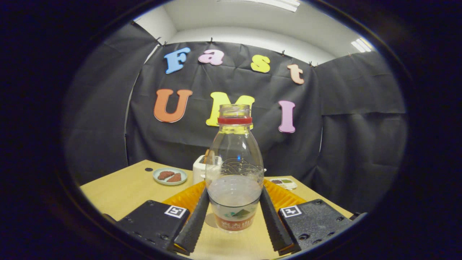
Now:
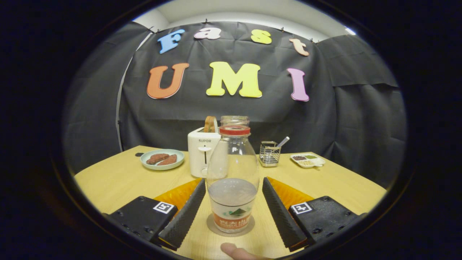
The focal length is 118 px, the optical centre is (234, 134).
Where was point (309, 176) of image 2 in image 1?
hidden
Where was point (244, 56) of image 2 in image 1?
[241, 87]
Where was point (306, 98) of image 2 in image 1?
[292, 130]
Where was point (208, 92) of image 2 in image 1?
[207, 122]
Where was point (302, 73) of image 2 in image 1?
[293, 104]
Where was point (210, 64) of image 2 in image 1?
[211, 94]
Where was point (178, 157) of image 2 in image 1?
[182, 176]
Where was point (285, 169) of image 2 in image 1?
hidden
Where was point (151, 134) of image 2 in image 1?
[157, 153]
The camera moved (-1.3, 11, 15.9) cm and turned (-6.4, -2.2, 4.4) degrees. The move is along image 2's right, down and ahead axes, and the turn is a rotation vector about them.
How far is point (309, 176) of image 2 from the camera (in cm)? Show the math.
Same point in image 1: hidden, so can't triangulate
Estimated depth ≈ 34.9 cm
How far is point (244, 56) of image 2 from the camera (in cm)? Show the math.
Same point in image 1: (241, 87)
Lens distortion: too large to triangulate
Estimated depth ≈ 65.6 cm
